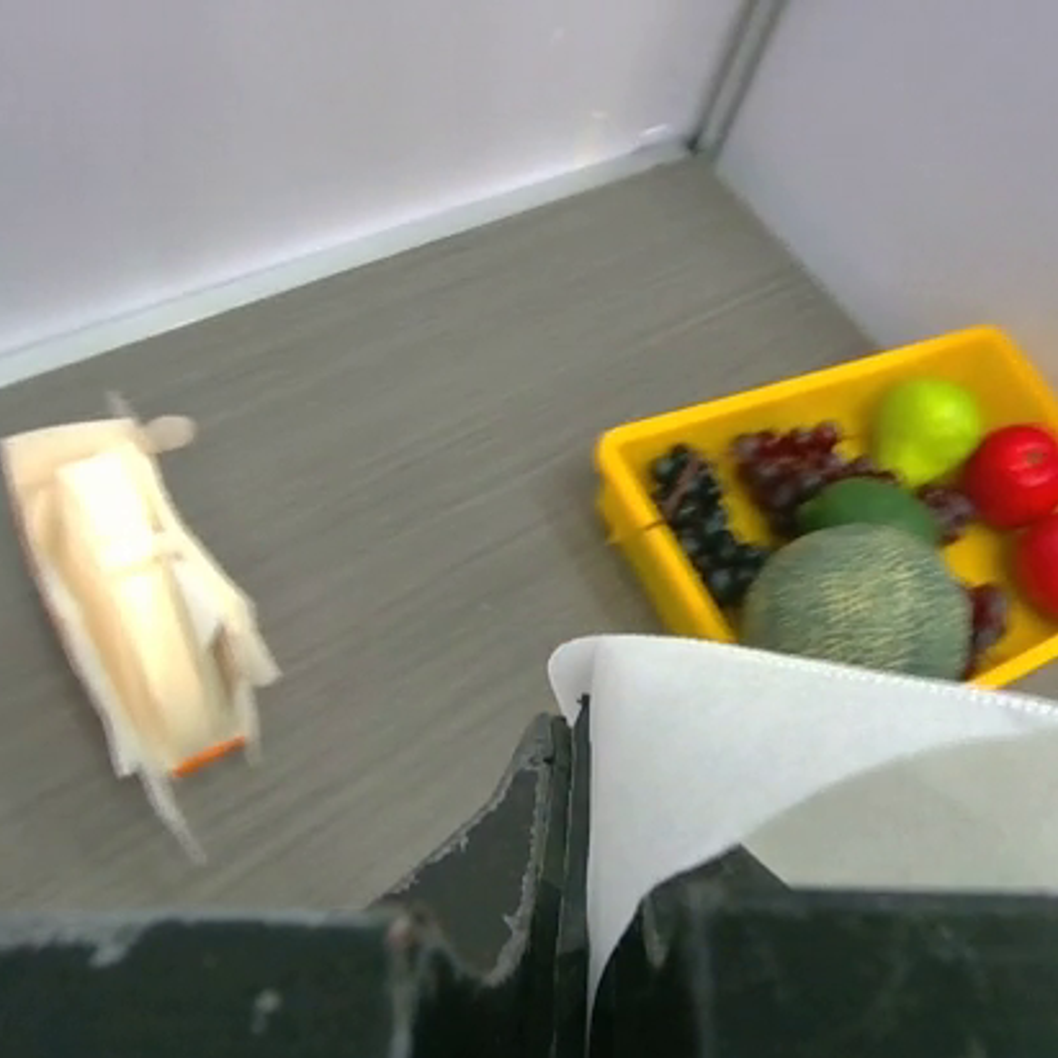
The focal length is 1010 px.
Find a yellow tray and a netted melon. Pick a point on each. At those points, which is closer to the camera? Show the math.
Yellow tray: at (979, 359), depth ≈ 78.2 cm
Netted melon: at (858, 593), depth ≈ 51.0 cm
Depths: 51.0 < 78.2
Answer: netted melon
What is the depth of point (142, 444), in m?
0.47
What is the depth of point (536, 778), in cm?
11.6
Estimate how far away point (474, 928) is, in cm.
7.6
